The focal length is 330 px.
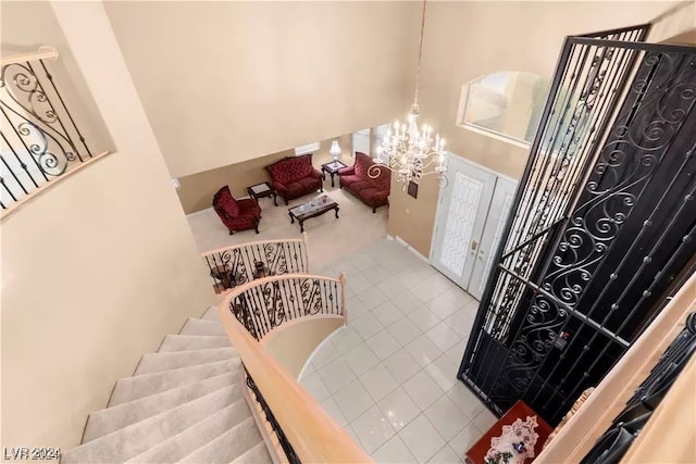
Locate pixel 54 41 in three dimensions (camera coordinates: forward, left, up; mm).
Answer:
(2529, 2266, 1471)

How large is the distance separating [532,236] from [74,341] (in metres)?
4.03

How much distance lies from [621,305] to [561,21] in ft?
9.51

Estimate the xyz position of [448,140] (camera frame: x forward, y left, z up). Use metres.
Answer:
(5.12, -1.58, 1.43)

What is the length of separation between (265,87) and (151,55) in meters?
1.32

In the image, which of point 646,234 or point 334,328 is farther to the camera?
point 334,328

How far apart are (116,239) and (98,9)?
200cm

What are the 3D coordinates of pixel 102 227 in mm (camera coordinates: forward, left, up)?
(2889, 2165, 38)

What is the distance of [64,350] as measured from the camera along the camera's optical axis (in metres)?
2.54

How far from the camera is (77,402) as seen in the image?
2660mm

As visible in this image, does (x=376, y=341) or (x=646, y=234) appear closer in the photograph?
(x=646, y=234)

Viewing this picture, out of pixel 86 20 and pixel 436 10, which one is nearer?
pixel 86 20

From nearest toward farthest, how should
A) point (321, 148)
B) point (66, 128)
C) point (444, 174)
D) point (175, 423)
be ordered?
point (175, 423) → point (66, 128) → point (444, 174) → point (321, 148)

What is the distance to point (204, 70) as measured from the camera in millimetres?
3893

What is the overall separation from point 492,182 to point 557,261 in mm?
2119

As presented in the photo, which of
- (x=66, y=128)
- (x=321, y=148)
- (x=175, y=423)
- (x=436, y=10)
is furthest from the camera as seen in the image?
(x=321, y=148)

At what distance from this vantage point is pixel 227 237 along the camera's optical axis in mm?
8180

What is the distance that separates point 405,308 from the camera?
554 cm

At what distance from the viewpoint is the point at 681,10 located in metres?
2.65

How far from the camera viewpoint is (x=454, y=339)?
4.99m

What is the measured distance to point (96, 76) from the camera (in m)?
2.75

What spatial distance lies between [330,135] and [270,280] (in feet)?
9.11

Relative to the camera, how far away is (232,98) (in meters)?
4.21
